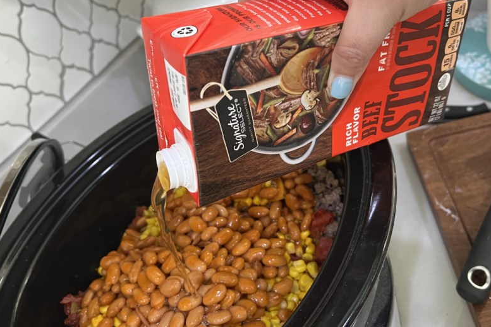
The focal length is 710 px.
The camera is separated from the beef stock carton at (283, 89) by 423 mm.
